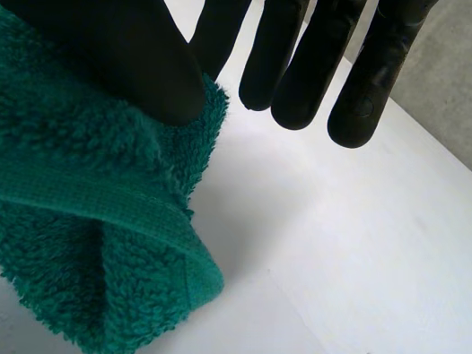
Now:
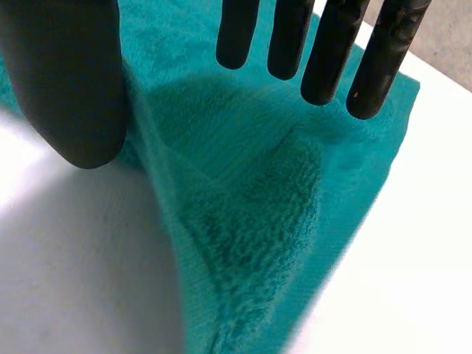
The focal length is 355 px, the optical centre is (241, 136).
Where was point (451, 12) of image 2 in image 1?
out of view
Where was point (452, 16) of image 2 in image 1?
out of view
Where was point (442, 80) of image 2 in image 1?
out of view
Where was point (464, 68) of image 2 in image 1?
out of view
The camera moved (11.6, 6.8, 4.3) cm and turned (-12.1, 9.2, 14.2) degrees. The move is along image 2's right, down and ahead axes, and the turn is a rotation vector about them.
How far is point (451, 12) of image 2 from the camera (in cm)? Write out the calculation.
Match in image 1: out of view, so can't triangulate
Depth by eye ≈ 52.8 cm
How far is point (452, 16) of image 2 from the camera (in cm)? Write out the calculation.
Match in image 1: out of view, so can't triangulate
Depth by eye ≈ 52.9 cm
